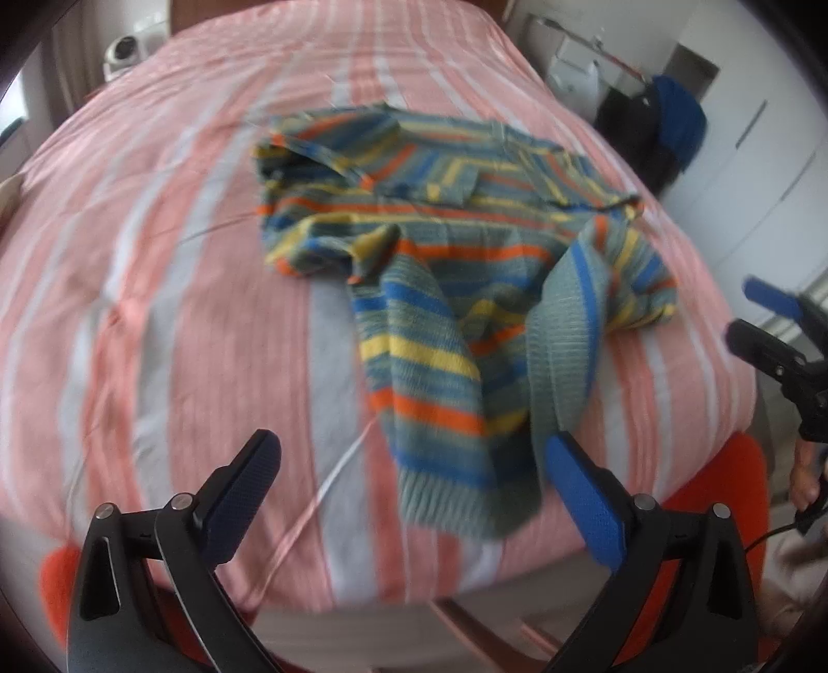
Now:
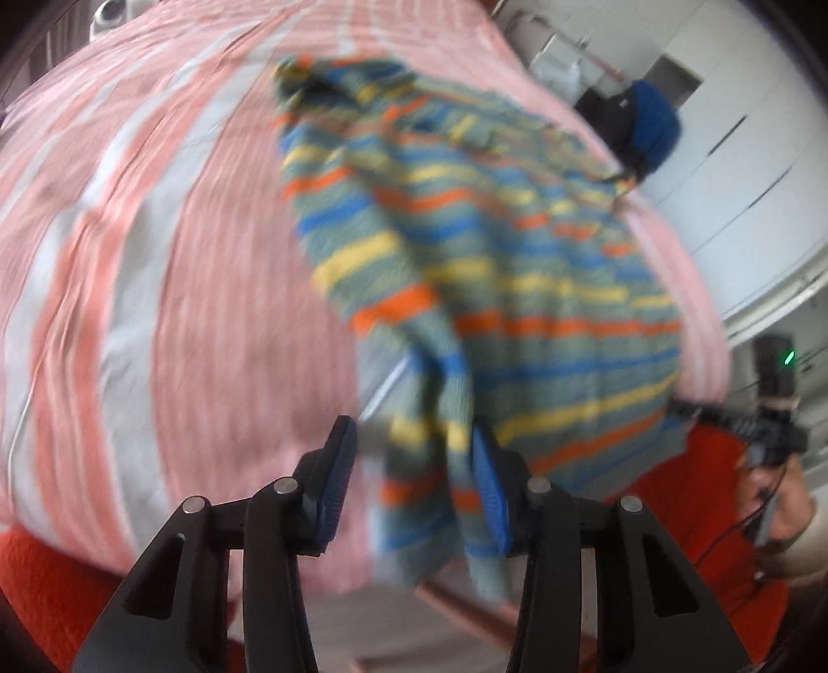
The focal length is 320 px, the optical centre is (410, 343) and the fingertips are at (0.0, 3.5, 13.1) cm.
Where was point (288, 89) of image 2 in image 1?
[266, 171]
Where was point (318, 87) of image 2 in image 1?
[297, 160]
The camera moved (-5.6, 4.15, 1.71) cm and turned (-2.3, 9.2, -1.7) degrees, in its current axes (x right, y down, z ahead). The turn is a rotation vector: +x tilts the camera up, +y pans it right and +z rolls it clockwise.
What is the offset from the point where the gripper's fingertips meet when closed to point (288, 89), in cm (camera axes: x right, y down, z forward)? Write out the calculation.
Same point in image 1: (266, 171)
Lens distortion: too large to triangulate
Estimated depth ≈ 18.1 cm
Right of the camera ≈ -9.8 cm
Down from the camera ≈ -20.3 cm
Offset = (right, down, depth) − fingertips = (-9.8, -20.3, 18.1) − (0.0, 3.5, 13.1) = (-9.8, -23.8, 5.0) cm
Is that point where the fingertips would close? no
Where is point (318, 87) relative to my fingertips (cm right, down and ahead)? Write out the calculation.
Same point in image 1: (297, 160)
Lens distortion: significant, but it mostly cancels in the depth
Without the rotation = (297, 160) rotated by (2.3, -9.2, 1.7) degrees = (238, 124)
Disparity in x = 238 − 318 = -80 px
Pixels from centre = 238 − 410 = -172 px
Depth = (focal length × move right − pixels from centre × move ahead) ÷ disparity = (320 × (-5.6) − (-172) × 1.71) ÷ (-80) = (-1792 − (-294.12)) ÷ (-80) = -1497.88 ÷ (-80) = 18.7 cm
Right of the camera ≈ -7.5 cm
Down from the camera ≈ -20.6 cm
Offset = (right, down, depth) − fingertips = (-7.5, -20.6, 18.7) − (0.0, 3.5, 13.1) = (-7.5, -24.1, 5.6) cm
Is that point where the fingertips would close? no
